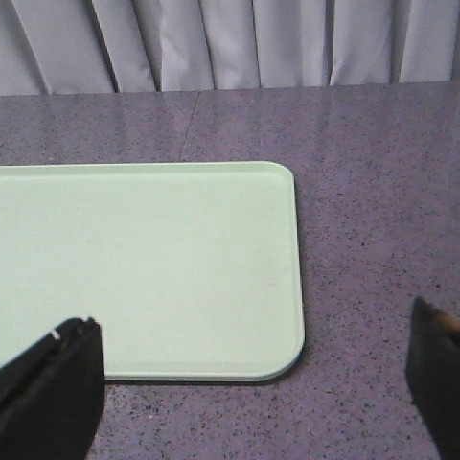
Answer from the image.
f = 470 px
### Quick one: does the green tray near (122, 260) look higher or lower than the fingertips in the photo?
higher

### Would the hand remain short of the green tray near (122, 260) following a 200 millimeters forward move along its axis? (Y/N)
Y

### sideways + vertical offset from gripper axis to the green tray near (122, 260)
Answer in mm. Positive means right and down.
-107, 103

